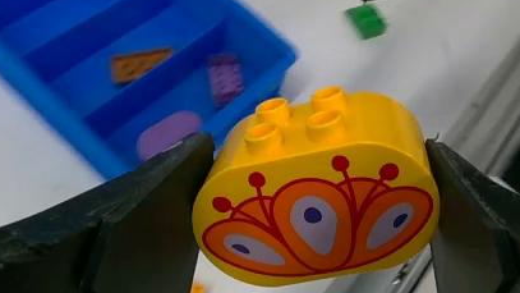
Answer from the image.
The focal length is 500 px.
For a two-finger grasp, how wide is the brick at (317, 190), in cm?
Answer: My estimate is 5.9 cm.
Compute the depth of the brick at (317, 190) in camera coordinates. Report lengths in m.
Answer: 0.121 m or so.
